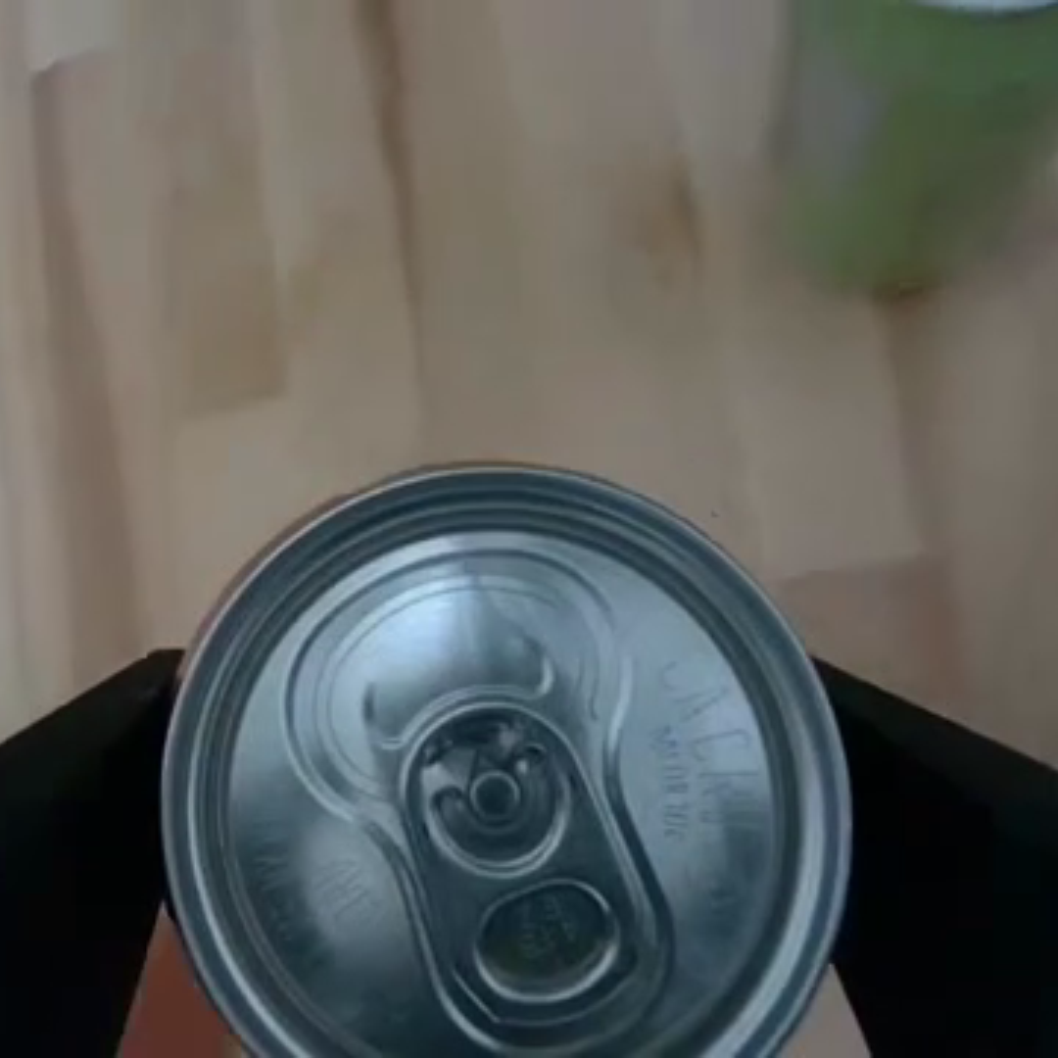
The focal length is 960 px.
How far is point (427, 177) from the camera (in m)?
0.316
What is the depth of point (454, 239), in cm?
31.1
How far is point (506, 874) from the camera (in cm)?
7.7
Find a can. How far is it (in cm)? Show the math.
Location: (509, 824)
Edge pixels: (165, 762), (841, 758)
Apparent size = √((841 − 165)² + (762 − 758)²) = 676 px
True size ≈ 5.6 cm
Depth = focal length × true size / apparent size = 960 × 5.6 / 676 = 8.0 cm
